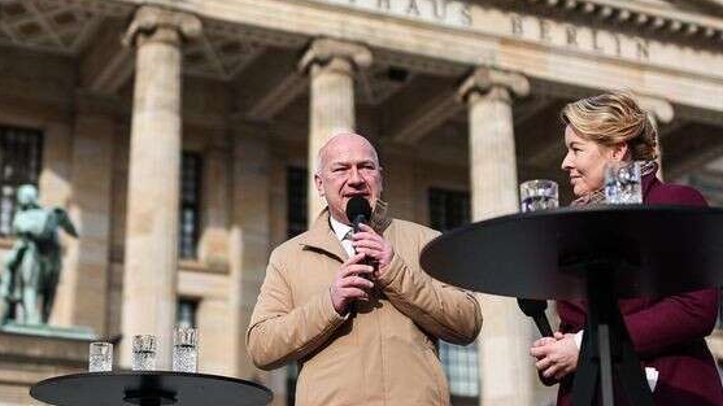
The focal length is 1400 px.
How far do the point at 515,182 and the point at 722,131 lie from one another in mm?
7033

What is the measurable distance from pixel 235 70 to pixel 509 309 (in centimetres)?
875

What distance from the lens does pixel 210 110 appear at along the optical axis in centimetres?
3366

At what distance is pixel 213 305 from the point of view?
32.4 m

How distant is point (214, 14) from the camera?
28101 mm

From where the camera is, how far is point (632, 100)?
17.6ft

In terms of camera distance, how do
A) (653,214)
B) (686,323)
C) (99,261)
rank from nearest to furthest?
(653,214) → (686,323) → (99,261)

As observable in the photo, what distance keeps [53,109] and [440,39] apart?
29.5ft

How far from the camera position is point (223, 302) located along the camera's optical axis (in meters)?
32.5

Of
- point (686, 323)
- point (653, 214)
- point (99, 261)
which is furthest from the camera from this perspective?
point (99, 261)

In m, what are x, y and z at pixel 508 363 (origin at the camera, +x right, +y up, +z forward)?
(2.95, -3.25, 28.99)

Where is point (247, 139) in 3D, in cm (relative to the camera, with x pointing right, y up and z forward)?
(-276, 153, 3379)

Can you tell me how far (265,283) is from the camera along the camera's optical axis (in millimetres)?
5649

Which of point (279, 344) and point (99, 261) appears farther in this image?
point (99, 261)

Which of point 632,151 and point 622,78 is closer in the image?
point 632,151

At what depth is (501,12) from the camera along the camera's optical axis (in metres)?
31.8

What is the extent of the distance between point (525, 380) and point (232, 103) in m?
10.1

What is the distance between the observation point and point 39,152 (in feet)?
104

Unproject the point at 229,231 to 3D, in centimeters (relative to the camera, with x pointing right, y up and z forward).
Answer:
(-314, -68, 3318)

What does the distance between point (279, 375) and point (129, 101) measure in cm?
731

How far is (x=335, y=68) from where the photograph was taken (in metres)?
29.1

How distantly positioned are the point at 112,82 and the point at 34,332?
14056 mm
